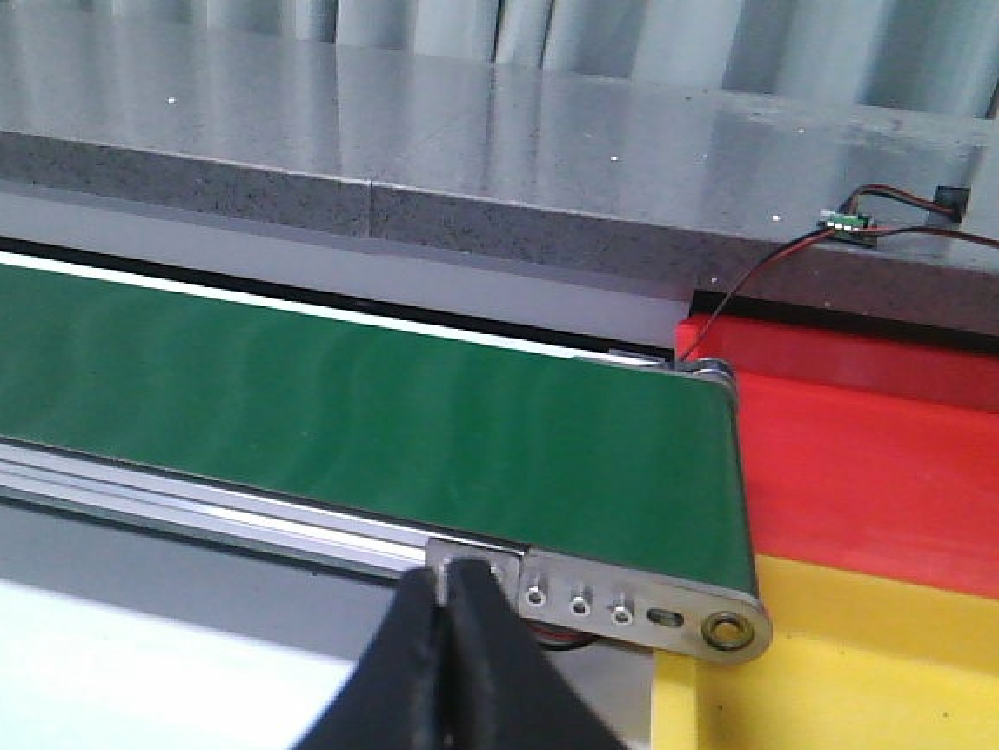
the yellow tray at (864, 726) L/R of the jaws	Right
the yellow tray at (864, 726) depth along approach from the fingertips	16.1 centimetres
Image up/down needed from the gripper's centerline for the yellow tray at (864, 726)	Down
